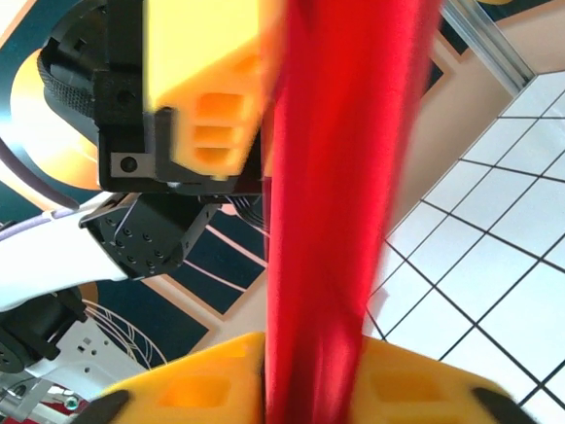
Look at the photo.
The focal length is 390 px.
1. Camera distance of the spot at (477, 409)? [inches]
approximately 2.2 in
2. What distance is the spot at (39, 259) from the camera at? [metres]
approximately 0.298 m
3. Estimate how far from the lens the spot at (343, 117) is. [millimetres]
approximately 44 mm
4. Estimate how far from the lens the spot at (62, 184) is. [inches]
approximately 28.0 in
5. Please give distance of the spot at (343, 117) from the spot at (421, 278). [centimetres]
approximately 55.4 cm
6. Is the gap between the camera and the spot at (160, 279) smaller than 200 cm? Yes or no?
yes
